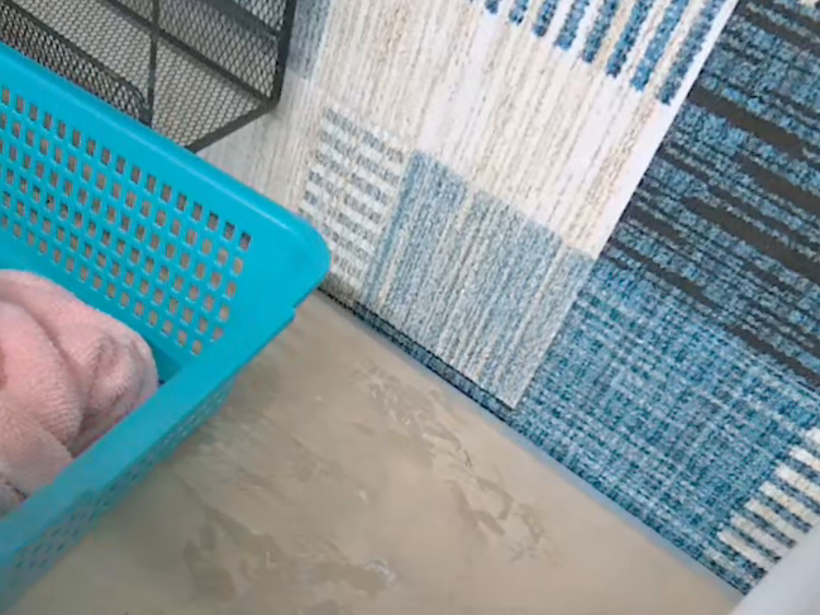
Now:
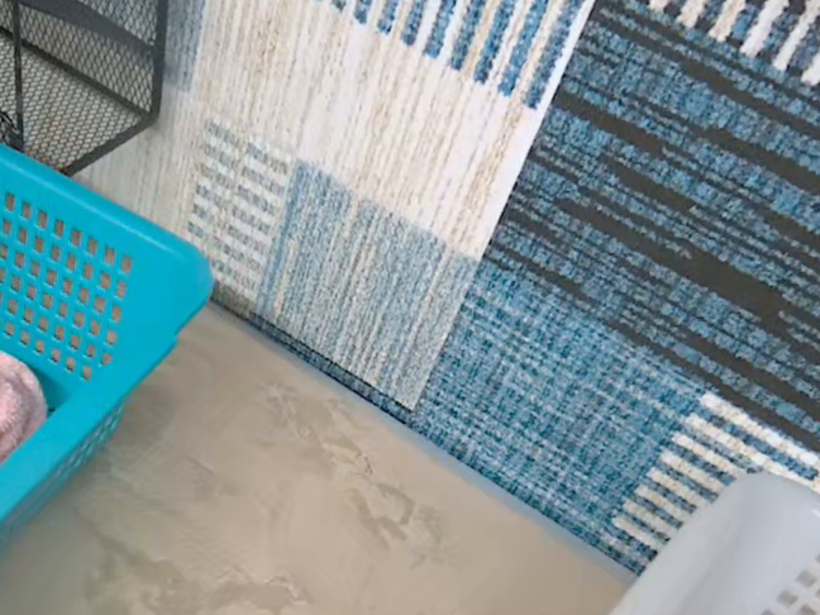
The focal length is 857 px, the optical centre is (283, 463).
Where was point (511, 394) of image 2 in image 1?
[619, 397]
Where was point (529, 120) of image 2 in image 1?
[661, 116]
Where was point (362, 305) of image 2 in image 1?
[469, 299]
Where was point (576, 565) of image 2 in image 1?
[677, 575]
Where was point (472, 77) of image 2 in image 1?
[604, 71]
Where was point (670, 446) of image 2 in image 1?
[786, 460]
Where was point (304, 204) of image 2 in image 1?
[418, 194]
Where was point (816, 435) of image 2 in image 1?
out of view
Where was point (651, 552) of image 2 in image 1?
[757, 569]
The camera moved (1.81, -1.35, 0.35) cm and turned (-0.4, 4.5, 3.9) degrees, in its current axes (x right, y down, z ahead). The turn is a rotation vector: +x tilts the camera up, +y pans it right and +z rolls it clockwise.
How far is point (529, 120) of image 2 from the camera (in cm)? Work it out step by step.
Same point in image 1: (661, 116)
Lens distortion: small, but non-square pixels can throw off triangulation
Depth by eye ≈ 44.7 cm
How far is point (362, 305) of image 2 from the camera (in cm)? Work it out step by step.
Same point in image 1: (469, 299)
Lens distortion: small, but non-square pixels can throw off triangulation
Depth by eye ≈ 55.6 cm
